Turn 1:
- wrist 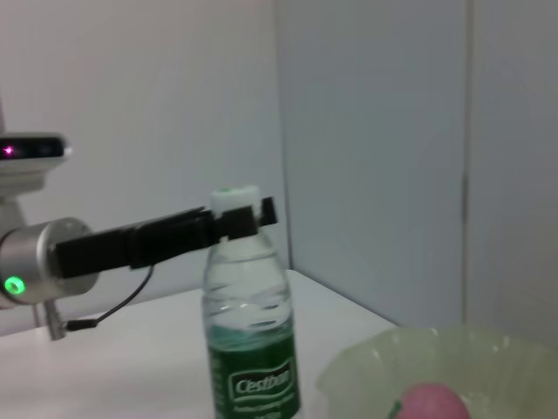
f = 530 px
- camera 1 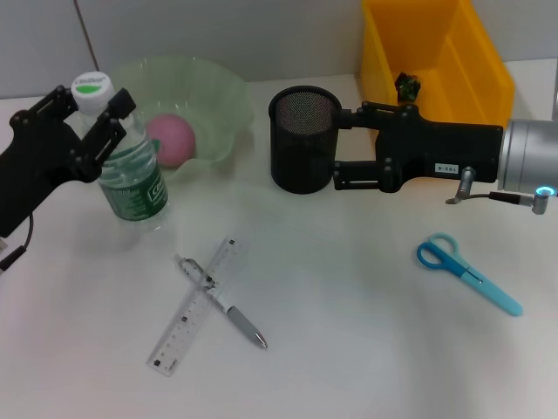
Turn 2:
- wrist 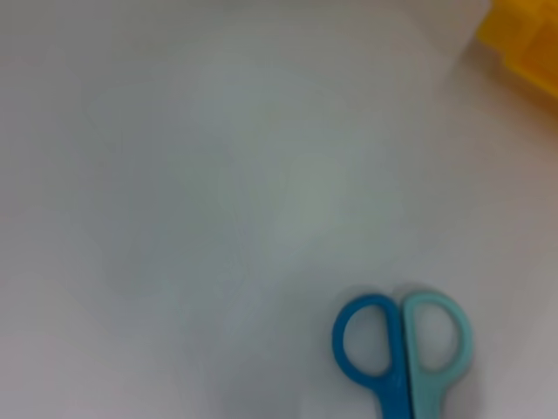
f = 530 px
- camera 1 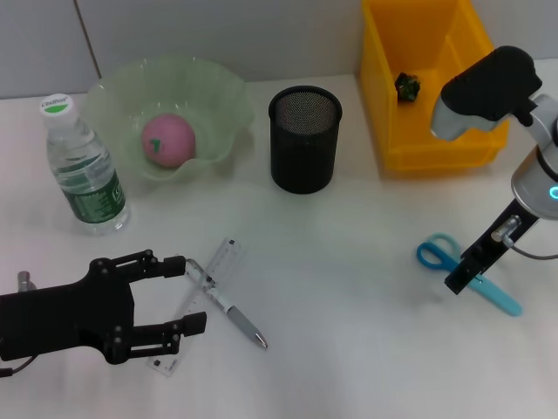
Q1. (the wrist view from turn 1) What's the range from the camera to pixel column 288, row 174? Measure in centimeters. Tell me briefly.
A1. About 86.9 centimeters from the camera.

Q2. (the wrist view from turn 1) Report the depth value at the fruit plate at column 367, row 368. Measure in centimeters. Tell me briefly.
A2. Around 49.2 centimeters.

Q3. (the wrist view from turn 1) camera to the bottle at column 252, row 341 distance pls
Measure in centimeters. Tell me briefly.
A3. Depth: 39.6 centimeters.

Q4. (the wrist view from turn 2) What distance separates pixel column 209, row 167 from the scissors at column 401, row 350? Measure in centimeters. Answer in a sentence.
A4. I'd say 10.5 centimeters.

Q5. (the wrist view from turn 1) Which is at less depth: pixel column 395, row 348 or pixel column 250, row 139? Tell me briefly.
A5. pixel column 395, row 348

